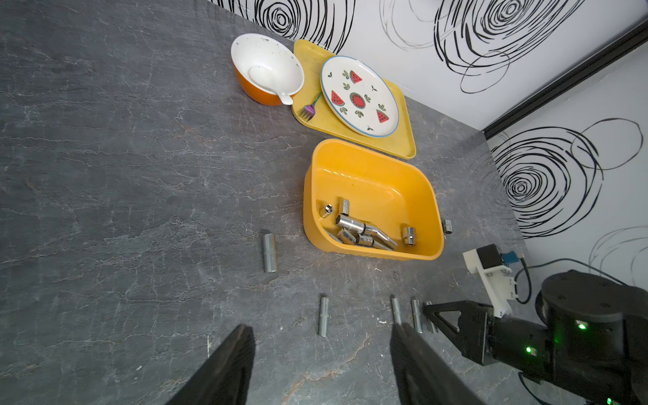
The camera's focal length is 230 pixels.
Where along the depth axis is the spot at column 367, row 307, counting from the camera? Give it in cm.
34.6
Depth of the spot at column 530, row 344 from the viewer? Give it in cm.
26.4
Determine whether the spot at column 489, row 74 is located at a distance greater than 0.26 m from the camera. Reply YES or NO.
YES
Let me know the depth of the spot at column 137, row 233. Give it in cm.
25.4
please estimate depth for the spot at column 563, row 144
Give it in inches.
25.1
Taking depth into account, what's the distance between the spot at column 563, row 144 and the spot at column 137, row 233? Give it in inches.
38.8
